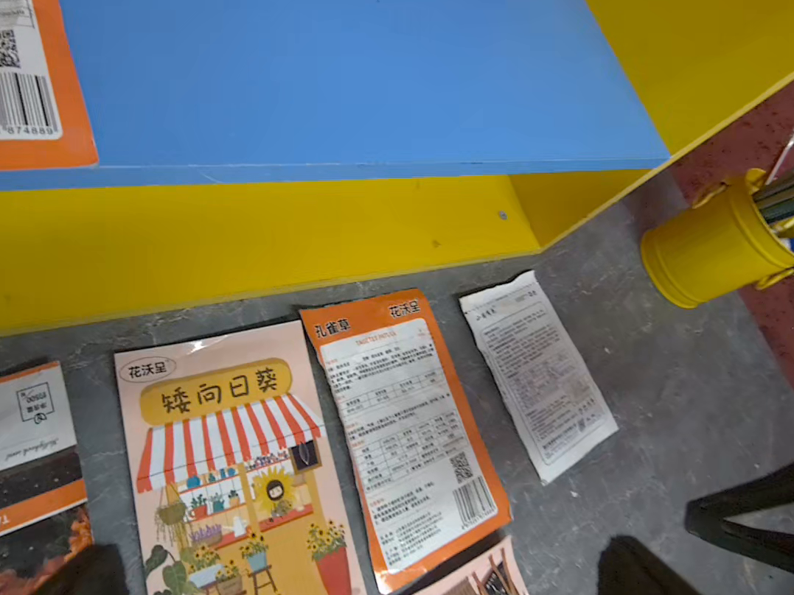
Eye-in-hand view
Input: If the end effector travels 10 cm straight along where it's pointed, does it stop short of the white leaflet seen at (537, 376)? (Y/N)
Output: Y
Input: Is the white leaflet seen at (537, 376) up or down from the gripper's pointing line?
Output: The gripper should go down.
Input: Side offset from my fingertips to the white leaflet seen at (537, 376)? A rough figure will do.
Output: My estimate is 15 cm to the right.
